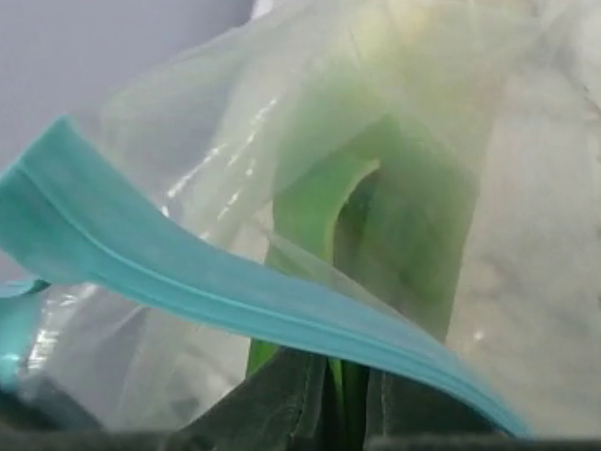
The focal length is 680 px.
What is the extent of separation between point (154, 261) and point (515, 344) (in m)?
0.22

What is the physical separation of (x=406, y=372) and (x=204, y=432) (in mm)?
32

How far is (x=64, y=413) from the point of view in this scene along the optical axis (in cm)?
14.1

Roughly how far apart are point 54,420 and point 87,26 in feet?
1.67

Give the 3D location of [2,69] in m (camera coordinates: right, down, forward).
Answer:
(-0.234, -0.123, 0.569)

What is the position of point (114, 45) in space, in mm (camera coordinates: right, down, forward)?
(-156, -153, 600)

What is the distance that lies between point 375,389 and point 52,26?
1.831ft

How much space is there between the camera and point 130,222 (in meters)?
0.11

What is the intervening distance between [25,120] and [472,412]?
570mm

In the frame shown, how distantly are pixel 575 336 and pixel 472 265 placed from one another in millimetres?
68

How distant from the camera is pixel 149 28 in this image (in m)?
0.61

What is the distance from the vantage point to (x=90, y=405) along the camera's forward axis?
0.15 m

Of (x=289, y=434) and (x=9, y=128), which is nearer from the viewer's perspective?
(x=289, y=434)

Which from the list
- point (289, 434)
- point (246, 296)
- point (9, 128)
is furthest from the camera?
point (9, 128)

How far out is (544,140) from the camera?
29.0 centimetres

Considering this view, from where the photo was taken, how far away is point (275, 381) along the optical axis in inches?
3.89

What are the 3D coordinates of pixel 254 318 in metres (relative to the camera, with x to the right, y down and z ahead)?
(-0.007, 0.014, 0.106)

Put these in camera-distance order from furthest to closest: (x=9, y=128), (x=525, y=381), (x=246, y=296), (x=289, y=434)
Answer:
(x=9, y=128) → (x=525, y=381) → (x=246, y=296) → (x=289, y=434)

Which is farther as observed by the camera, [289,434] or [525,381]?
[525,381]

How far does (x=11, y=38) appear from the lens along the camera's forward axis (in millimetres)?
567

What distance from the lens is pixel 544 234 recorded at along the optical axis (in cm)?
28.2

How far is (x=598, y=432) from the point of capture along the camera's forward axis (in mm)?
245
